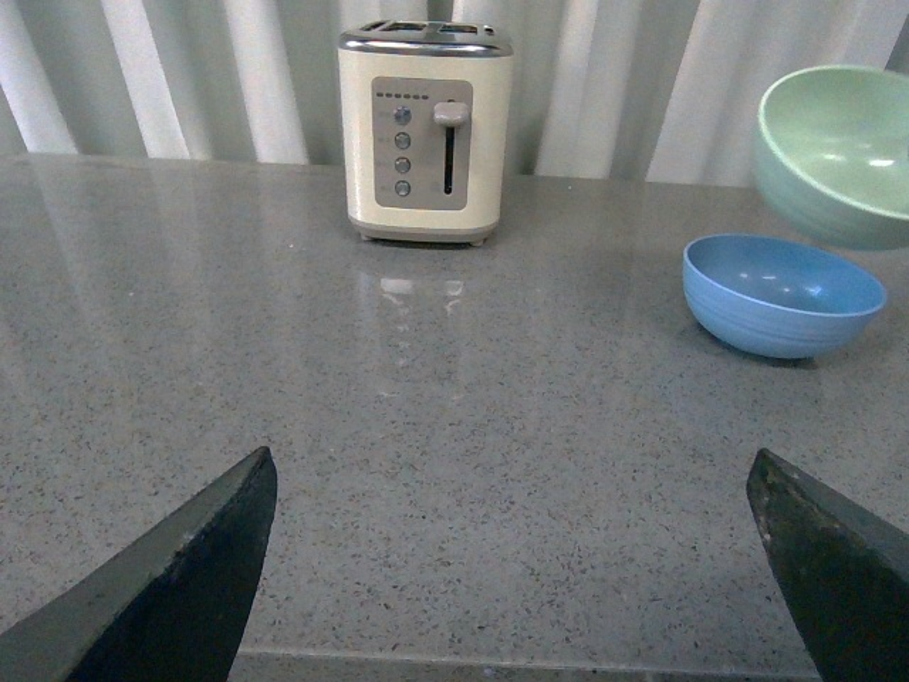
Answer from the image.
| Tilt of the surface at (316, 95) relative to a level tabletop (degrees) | 84 |
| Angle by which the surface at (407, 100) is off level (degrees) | 90 |
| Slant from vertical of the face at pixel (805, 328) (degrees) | 19 |
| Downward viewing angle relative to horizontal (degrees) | 31 |
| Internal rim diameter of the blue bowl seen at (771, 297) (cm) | 12.7 |
